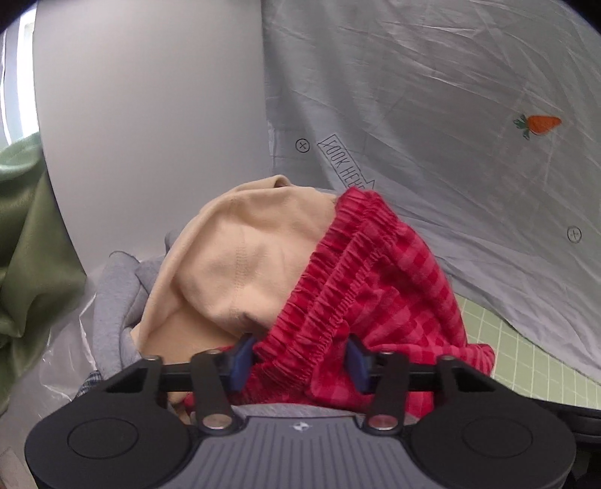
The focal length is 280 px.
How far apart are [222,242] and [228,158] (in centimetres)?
36.7

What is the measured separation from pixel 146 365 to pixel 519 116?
0.44m

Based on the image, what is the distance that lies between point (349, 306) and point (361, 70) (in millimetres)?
406

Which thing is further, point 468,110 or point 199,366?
point 468,110

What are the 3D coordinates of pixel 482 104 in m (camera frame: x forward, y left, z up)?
(0.268, -0.242, 0.221)

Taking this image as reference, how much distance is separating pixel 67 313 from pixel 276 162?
47.8 cm

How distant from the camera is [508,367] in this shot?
30.8 centimetres

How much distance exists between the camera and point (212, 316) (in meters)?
0.15

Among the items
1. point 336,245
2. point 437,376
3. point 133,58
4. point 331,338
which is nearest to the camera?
point 437,376

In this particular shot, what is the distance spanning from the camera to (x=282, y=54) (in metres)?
0.40

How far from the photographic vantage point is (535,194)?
293 mm

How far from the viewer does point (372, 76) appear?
1.153 ft

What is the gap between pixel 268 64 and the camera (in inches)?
16.90

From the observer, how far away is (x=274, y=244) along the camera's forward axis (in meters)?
0.17

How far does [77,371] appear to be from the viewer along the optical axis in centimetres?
22.1

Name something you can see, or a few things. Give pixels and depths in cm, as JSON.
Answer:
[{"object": "red checked shorts", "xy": [361, 286], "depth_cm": 14.3}]

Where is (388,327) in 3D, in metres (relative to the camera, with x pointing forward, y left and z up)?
(0.146, -0.047, -0.033)

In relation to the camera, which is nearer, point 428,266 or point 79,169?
point 428,266
